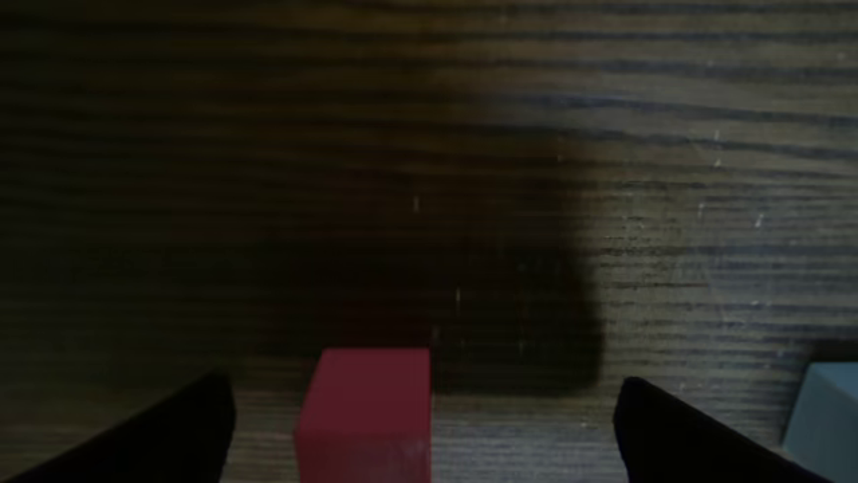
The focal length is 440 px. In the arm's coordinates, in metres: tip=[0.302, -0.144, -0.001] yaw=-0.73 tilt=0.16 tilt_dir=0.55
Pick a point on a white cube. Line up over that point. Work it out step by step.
White cube: pixel (825, 416)
Spot straight below the gripper: (420, 403)
Offset right in the image ≈ 0.092 m
Offset up in the image ≈ -0.006 m
Image right, in the arm's axes = (cos(yaw), sin(yaw)) = (cos(-0.73), sin(-0.73)) = (0.745, -0.667)
Image up, in the arm's axes = (-sin(yaw), cos(yaw)) = (0.667, 0.745)
Move = offset right · image right + offset up · image up = 0.092 · (0.745, -0.667) + (-0.006) · (0.667, 0.745) = (0.065, -0.066) m
New position = tip + move = (0.302, -0.144) + (0.065, -0.066) = (0.367, -0.210) m
Length of the move = √(0.065² + (-0.066)²) = 0.093 m
Already lined up (within 0.02 m)? 0.093 ≥ 0.02, so no
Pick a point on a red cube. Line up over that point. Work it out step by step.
Red cube: pixel (363, 408)
Spot straight below the gripper: (420, 403)
Offset right in the image ≈ -0.012 m
Offset up in the image ≈ 0.004 m
Image right, in the arm's axes = (cos(yaw), sin(yaw)) = (cos(-0.73), sin(-0.73)) = (0.745, -0.667)
Image up, in the arm's axes = (-sin(yaw), cos(yaw)) = (0.667, 0.745)
Move = offset right · image right + offset up · image up = -0.012 · (0.745, -0.667) + 0.004 · (0.667, 0.745) = (-0.006, 0.011) m
New position = tip + move = (0.302, -0.144) + (-0.006, 0.011) = (0.296, -0.133) m
Length of the move = √((-0.006)² + 0.011²) = 0.013 m
Already lined up (within 0.02 m)? 0.013 < 0.02, so yes
